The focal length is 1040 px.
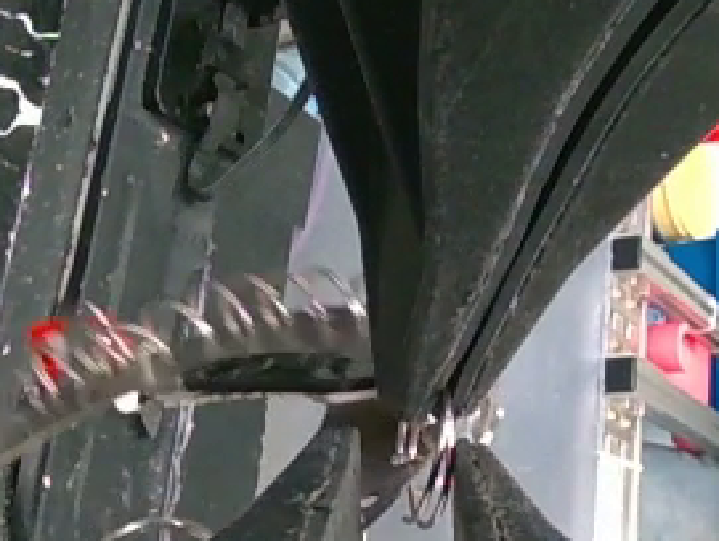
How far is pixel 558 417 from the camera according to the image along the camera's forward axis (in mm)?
778

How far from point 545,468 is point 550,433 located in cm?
2.6

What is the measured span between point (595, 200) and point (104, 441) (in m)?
0.363

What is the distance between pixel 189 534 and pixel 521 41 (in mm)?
412

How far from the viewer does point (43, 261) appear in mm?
433

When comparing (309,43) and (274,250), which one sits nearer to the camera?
(309,43)

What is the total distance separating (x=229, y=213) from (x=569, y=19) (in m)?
0.436

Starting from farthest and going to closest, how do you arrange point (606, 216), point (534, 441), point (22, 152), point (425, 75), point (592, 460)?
point (592, 460) → point (534, 441) → point (22, 152) → point (606, 216) → point (425, 75)

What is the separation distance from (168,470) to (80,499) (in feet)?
0.152

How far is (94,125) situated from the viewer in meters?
0.461

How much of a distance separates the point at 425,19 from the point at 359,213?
2.44 inches

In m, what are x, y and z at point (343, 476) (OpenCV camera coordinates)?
(-0.002, 0.024, 0.119)

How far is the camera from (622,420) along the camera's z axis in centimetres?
85.5

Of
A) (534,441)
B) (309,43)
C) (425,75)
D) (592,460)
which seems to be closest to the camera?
(425,75)

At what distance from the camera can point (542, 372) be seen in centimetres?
76.5

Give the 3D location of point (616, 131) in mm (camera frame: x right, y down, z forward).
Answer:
(27, -14, 108)

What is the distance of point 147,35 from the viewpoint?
0.488 metres

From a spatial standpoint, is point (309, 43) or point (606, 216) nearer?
point (606, 216)

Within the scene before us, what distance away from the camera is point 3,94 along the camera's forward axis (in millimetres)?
425

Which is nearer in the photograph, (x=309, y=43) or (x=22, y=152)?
(x=309, y=43)

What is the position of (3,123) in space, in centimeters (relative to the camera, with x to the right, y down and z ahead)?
(-14.1, -5.8, 42.3)

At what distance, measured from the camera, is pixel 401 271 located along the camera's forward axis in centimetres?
13.8

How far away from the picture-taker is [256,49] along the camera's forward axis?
0.538 metres
